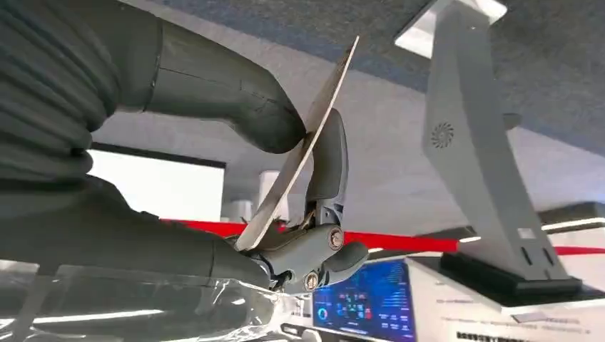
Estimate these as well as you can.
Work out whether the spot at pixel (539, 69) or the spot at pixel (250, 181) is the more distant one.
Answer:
spot at pixel (250, 181)
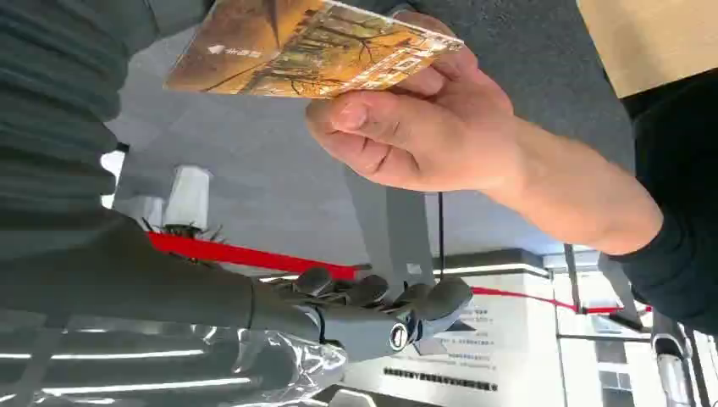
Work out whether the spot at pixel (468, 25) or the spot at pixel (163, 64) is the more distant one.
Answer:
spot at pixel (163, 64)
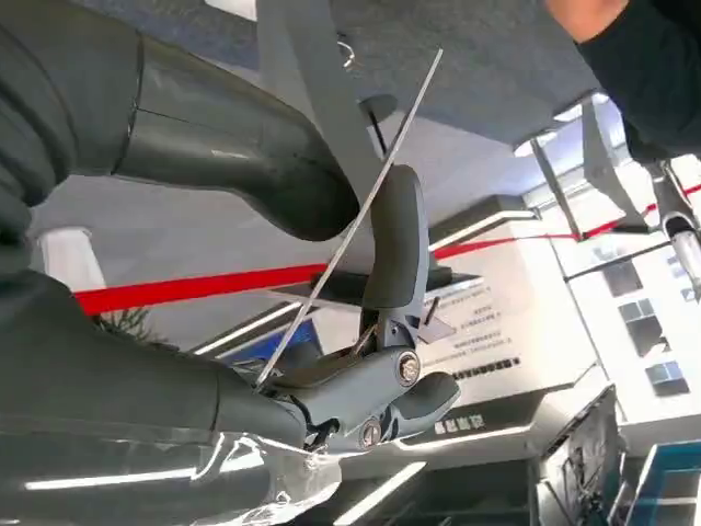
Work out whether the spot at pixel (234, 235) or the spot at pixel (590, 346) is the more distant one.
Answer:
spot at pixel (590, 346)
